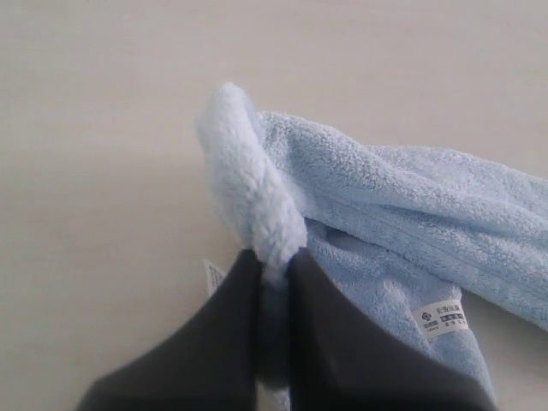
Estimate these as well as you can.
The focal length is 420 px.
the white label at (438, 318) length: 31 millimeters
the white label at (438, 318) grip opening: 20 millimeters
